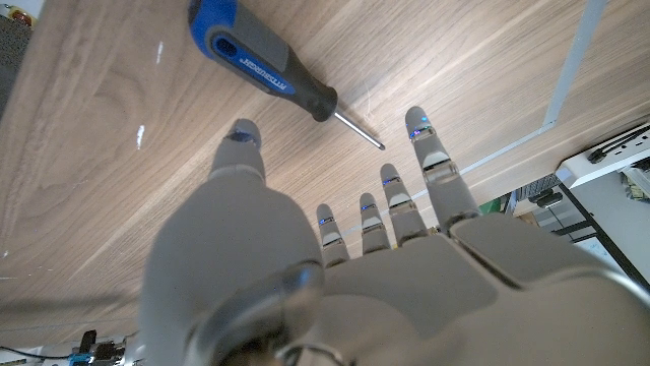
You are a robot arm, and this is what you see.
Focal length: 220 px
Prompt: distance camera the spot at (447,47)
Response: 7.6 inches

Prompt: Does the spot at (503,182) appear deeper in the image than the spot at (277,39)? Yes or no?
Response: yes

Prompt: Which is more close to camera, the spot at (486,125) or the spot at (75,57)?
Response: the spot at (75,57)

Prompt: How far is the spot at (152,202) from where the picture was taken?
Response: 10.3 inches

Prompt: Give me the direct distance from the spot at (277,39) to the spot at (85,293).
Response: 22.3 inches

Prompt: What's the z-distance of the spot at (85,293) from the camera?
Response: 16.5 inches

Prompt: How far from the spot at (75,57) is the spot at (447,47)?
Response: 10.4 inches

